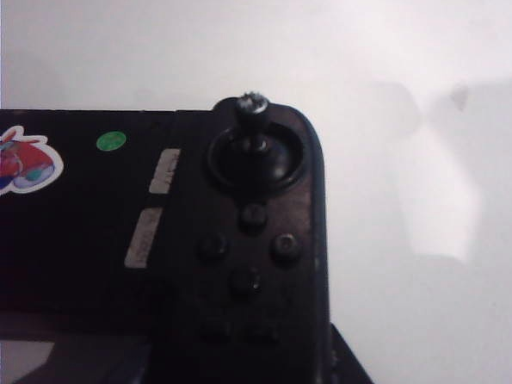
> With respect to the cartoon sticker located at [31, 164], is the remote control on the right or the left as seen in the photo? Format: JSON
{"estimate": "right"}
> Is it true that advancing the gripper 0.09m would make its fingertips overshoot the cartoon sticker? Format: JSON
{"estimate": true}
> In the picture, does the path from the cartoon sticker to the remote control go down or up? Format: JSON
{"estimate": "down"}
